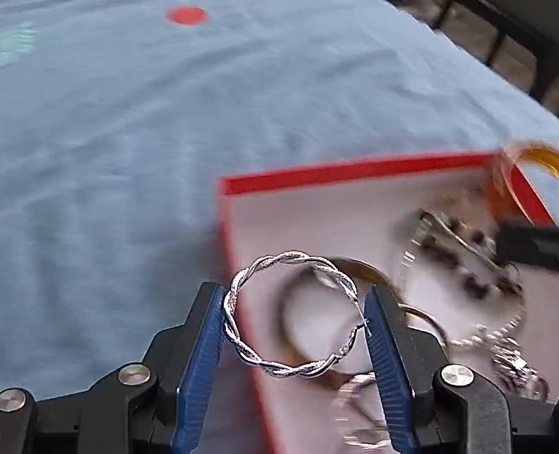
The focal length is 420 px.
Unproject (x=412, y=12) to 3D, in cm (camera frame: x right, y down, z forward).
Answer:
(61.6, -98.6, 170.6)

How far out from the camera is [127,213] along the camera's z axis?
247mm

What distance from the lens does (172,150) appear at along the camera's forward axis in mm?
288

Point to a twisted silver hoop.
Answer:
(293, 316)

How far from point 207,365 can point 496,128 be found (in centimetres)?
35.2

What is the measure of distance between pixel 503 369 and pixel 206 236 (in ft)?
0.632

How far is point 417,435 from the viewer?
68 millimetres

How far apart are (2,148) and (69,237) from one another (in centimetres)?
11.4

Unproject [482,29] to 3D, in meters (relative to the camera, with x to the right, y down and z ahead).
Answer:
(0.944, -0.897, 1.642)

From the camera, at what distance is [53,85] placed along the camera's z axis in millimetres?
321

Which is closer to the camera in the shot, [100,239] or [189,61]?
[100,239]

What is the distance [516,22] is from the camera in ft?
2.731

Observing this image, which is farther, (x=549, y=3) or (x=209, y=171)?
(x=549, y=3)

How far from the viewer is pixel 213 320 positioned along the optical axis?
0.356ft

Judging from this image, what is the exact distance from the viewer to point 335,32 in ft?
1.378

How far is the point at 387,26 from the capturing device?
18.17 inches

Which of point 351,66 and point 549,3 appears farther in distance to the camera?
point 549,3

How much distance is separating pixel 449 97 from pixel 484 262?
0.607 ft
